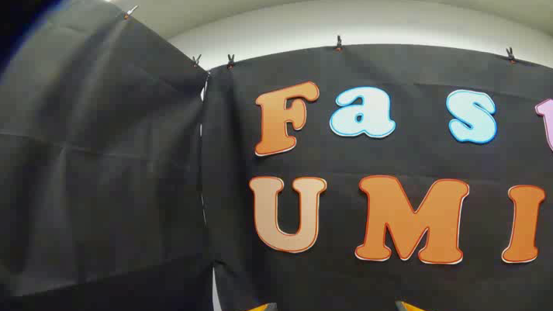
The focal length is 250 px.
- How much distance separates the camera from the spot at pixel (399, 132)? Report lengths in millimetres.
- About 765 mm.
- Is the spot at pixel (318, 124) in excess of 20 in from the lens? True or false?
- True.
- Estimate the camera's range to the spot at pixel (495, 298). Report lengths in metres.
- About 0.430 m.
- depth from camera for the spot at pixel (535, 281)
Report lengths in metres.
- About 0.366 m.
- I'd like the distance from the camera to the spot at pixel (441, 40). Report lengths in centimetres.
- About 88.3 cm.
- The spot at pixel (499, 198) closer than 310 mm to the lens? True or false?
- False.
